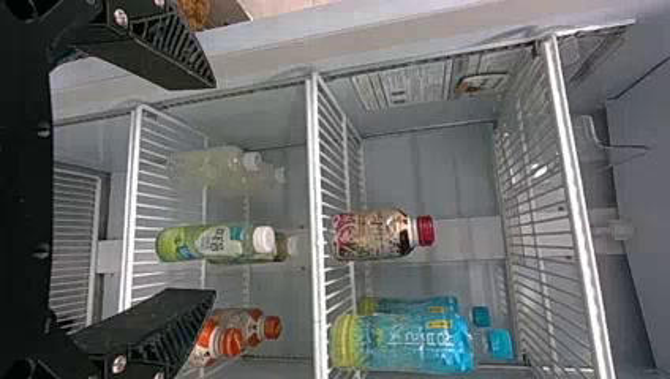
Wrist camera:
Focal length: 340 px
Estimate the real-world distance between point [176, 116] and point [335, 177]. 29.5 cm.
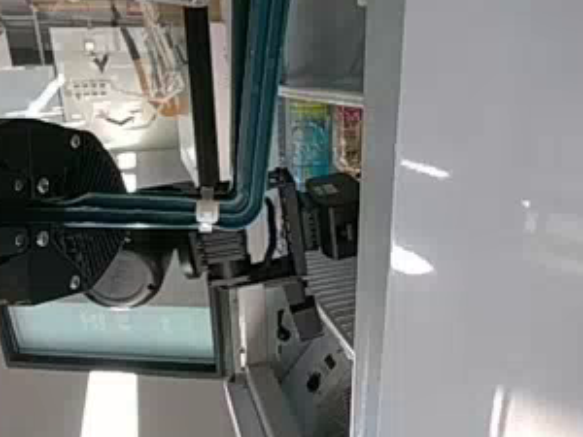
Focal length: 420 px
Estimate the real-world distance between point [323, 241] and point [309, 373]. 50.9 cm.
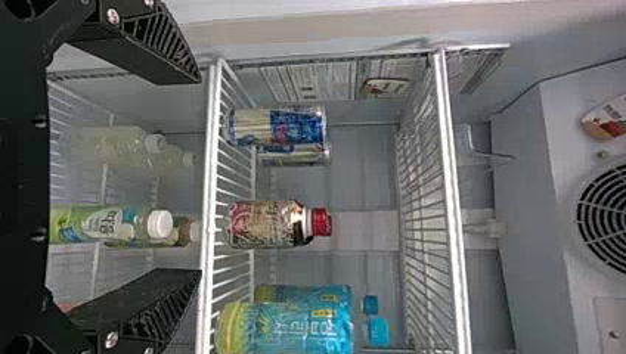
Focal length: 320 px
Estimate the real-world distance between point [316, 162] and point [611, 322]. 47.4 cm.
